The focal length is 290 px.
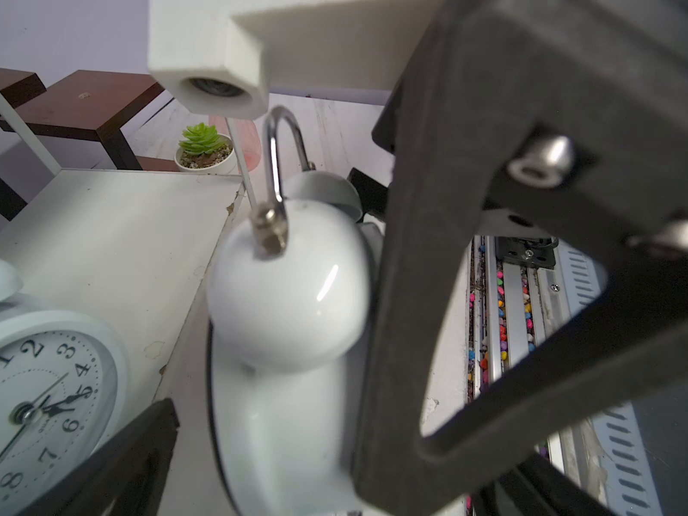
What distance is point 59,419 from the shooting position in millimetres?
121

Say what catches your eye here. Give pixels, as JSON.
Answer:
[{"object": "white twin-bell clock", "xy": [284, 291]}]

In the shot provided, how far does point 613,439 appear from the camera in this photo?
0.30 meters

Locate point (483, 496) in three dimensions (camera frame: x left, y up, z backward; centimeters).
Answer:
(-4.0, -6.5, -8.9)

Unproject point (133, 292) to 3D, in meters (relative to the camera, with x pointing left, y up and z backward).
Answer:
(0.150, -0.023, -0.195)

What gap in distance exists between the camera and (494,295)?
39.9 cm

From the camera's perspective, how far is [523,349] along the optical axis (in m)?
0.36

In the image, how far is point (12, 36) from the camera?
0.39 metres

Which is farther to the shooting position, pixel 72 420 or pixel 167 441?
pixel 72 420

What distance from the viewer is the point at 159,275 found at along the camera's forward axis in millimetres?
204

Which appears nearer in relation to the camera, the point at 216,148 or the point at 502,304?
the point at 502,304

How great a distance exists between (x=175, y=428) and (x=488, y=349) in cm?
35.2

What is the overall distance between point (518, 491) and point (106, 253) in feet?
0.90

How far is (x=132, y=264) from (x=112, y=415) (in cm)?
11.1

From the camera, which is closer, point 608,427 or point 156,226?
point 156,226

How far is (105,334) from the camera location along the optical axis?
5.07 inches

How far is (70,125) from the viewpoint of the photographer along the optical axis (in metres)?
0.32

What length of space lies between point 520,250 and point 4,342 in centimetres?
49.8
